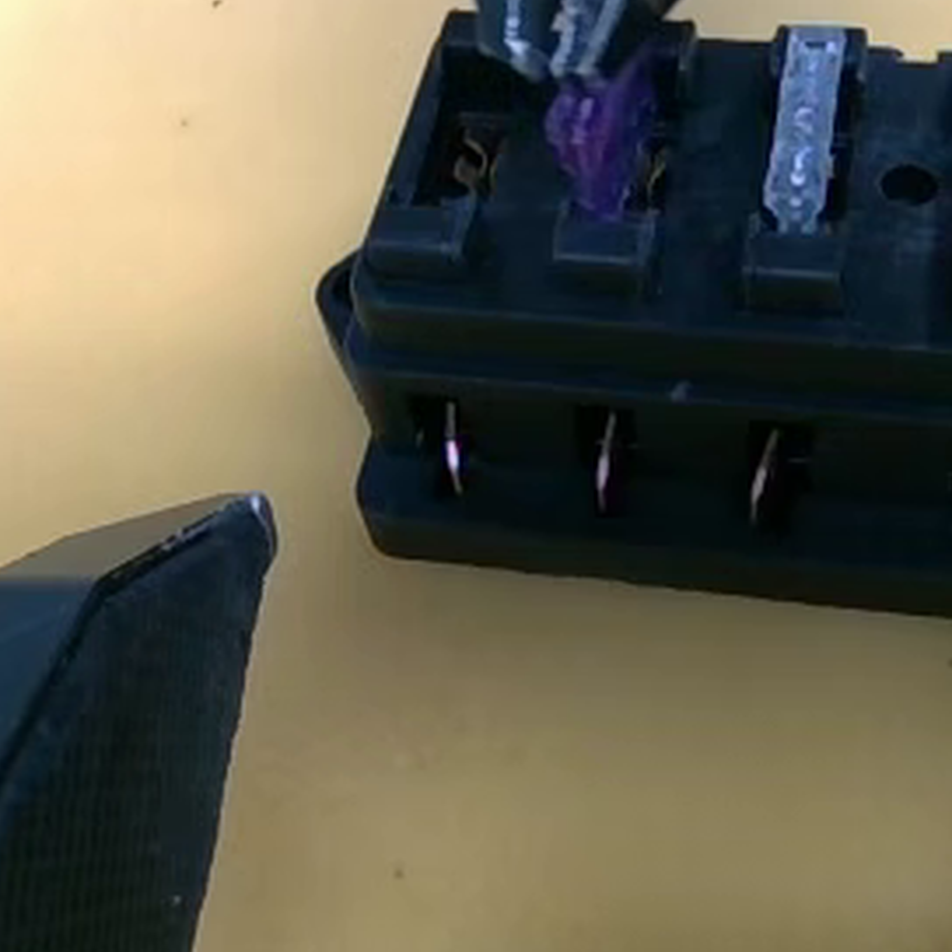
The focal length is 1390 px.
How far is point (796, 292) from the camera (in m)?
0.107
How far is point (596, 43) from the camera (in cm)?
10.0
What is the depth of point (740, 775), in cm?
11.7
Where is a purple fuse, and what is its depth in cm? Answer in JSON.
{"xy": [596, 120], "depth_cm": 11.1}
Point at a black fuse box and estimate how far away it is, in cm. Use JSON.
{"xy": [869, 407], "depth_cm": 11.0}
